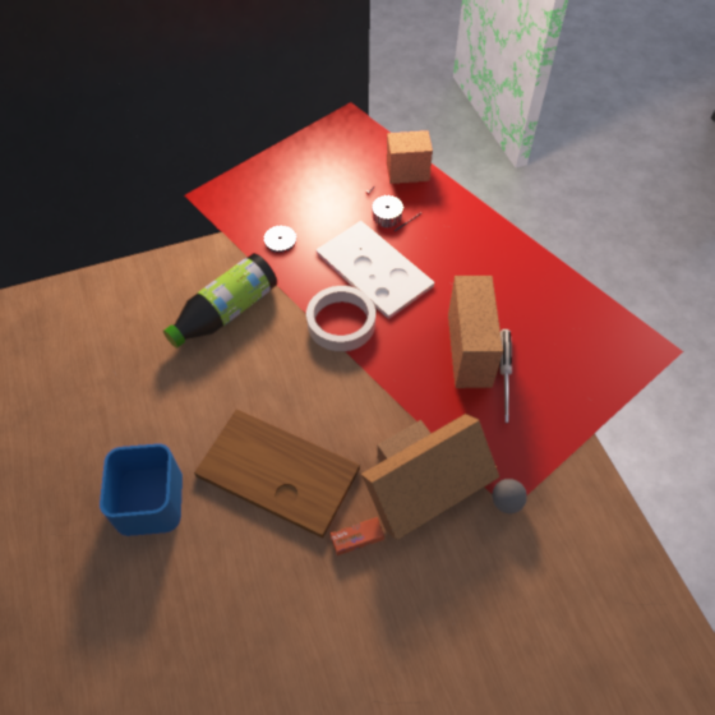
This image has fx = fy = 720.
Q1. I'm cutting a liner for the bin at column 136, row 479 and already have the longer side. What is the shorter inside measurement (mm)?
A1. ~70mm

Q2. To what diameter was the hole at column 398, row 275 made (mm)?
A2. ~27mm

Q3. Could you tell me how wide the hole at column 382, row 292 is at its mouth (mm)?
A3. ~21mm

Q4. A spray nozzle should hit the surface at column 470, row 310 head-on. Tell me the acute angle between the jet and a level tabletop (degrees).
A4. ~90 deg

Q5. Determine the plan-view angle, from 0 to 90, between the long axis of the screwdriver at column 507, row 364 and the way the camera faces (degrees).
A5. ~6 deg

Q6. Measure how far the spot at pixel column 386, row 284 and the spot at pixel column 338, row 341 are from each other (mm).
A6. ~129mm

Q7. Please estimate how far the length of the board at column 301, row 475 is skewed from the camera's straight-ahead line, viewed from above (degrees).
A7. ~63 deg

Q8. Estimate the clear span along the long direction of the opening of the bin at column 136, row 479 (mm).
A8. ~78mm

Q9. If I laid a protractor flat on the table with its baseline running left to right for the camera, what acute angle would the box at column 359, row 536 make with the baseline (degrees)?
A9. ~19 deg

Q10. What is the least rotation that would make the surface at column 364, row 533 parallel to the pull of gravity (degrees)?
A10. ~89 deg

